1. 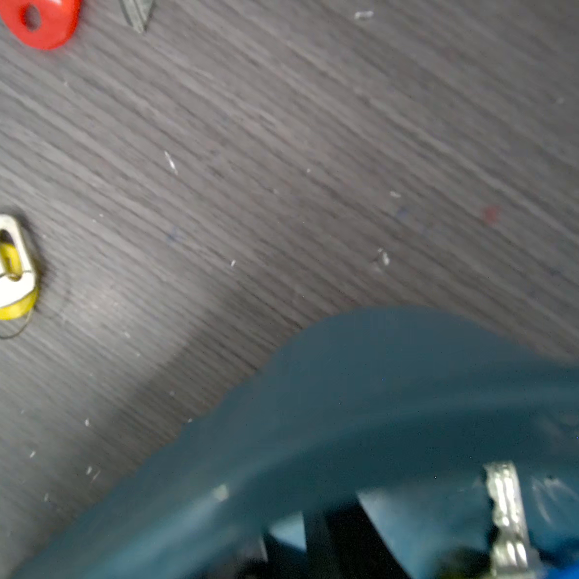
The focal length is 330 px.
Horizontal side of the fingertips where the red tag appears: left
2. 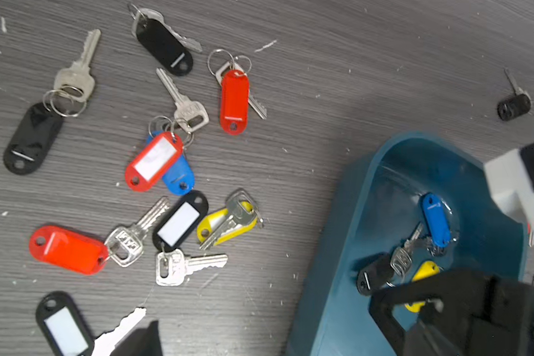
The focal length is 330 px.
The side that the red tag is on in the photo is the left.
